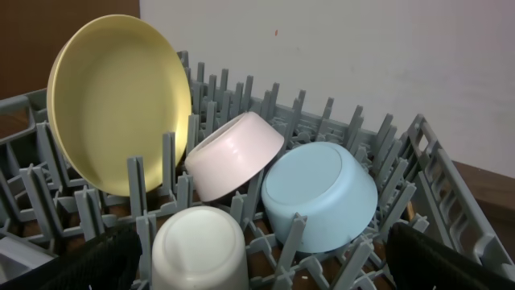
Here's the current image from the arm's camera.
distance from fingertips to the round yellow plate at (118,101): 0.246 metres.
